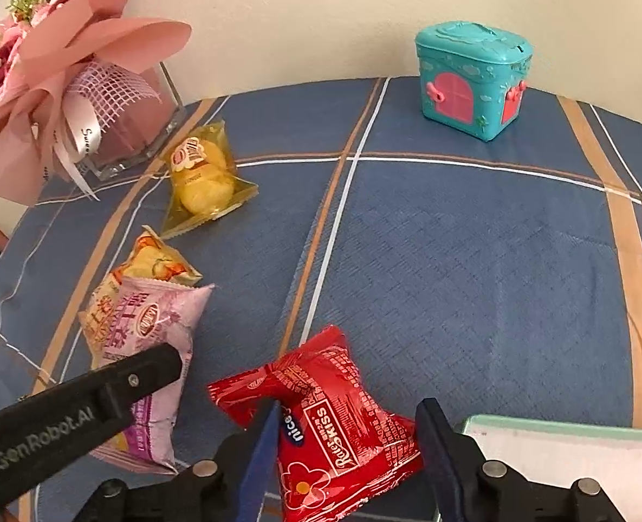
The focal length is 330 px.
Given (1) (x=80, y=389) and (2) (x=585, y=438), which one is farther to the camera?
(2) (x=585, y=438)

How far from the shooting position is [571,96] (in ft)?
0.863

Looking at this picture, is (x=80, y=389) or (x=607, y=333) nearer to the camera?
(x=80, y=389)

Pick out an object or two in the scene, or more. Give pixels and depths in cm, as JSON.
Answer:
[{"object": "blue plaid tablecloth", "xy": [474, 270], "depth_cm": 17.2}, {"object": "mint-rimmed tray", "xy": [576, 431], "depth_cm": 9.2}, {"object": "teal toy house box", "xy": [471, 78], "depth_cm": 20.1}, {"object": "yellow cake packet", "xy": [204, 179], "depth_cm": 21.7}, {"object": "red snack packet", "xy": [332, 439], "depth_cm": 9.4}]

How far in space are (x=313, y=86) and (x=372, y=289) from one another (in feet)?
0.920

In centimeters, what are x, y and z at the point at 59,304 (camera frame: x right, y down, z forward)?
(-25.8, 2.9, 25.2)

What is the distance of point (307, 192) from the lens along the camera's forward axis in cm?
23.5

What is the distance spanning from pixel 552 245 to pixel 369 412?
15.6cm

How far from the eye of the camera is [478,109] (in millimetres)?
219

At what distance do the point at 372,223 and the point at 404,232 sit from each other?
0.021 metres

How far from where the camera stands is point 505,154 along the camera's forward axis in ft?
0.728

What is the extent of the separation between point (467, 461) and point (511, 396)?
0.278 ft

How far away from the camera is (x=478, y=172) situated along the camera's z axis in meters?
0.214

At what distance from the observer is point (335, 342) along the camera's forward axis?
131 millimetres

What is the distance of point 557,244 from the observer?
0.553 ft

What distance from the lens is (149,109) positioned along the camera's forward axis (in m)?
0.332

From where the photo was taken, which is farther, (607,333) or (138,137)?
(138,137)

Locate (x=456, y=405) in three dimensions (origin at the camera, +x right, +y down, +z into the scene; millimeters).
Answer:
(63, 66, 135)
